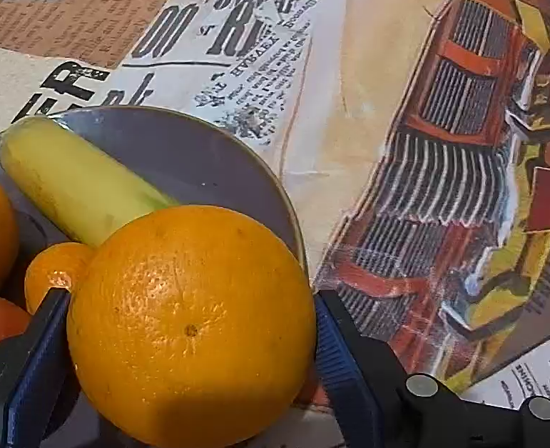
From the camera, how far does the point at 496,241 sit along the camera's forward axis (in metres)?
0.161

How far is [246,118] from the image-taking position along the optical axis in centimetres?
21.5

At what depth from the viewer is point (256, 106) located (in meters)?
0.218

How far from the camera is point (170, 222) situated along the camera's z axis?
4.20 inches

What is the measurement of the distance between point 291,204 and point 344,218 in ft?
0.071

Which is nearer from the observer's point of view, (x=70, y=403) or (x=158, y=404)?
(x=158, y=404)

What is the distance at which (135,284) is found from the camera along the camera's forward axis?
95mm

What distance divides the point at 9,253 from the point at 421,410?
0.148 m

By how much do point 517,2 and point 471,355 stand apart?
243mm

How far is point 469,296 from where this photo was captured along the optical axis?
151 mm

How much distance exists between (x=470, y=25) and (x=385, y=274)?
0.171m

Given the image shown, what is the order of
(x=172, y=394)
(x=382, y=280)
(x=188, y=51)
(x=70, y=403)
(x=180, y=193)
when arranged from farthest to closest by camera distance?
(x=188, y=51) → (x=180, y=193) → (x=382, y=280) → (x=70, y=403) → (x=172, y=394)

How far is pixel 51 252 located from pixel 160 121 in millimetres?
96

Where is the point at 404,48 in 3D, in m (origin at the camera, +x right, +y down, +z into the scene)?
(0.074, -0.092, 0.221)

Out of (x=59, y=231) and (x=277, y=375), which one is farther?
(x=59, y=231)

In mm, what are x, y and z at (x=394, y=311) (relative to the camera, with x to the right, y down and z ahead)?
(43, 31, 151)

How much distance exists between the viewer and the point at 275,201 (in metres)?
0.173

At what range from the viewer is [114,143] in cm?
19.7

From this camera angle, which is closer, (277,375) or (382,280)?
(277,375)

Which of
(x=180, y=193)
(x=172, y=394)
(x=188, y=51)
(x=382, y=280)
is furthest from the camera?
(x=188, y=51)

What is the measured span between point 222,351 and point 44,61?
25.9 centimetres

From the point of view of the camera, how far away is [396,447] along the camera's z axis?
0.070 metres

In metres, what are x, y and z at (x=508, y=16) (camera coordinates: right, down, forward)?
(0.160, -0.128, 0.238)
